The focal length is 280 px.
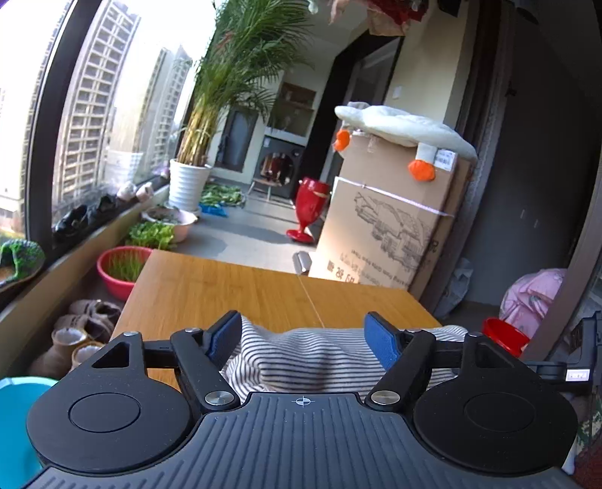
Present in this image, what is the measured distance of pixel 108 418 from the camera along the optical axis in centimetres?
4.3

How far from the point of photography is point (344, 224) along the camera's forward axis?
114.4cm

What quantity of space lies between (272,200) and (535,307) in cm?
319.7

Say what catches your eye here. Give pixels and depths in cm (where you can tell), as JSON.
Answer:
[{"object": "black-and-white striped garment", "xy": [301, 356]}, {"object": "potted palm", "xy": [190, 184], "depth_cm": 193.8}, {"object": "large cardboard box", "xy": [388, 233], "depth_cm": 96.7}, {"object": "wooden table", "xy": [226, 290], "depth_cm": 41.0}, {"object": "plush goose", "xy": [399, 130], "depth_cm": 82.3}, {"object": "blue tub", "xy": [17, 433]}]

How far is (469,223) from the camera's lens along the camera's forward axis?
53.90 inches

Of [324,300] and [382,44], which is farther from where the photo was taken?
[382,44]

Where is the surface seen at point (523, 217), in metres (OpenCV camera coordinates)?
(1.918, -0.261, 1.871)

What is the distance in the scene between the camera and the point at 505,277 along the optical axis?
79.78 inches

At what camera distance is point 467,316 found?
1.839m

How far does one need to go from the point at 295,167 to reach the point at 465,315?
307.3cm

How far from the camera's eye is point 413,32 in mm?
1434

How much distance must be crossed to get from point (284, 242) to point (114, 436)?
2277 mm

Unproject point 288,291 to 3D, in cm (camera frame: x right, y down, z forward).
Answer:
(-2.1, 7.3, 46.8)

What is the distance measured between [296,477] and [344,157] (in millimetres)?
1222

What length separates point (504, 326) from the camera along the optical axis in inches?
42.62

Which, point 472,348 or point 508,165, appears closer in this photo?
point 472,348

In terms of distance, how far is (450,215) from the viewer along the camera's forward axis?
84.6cm
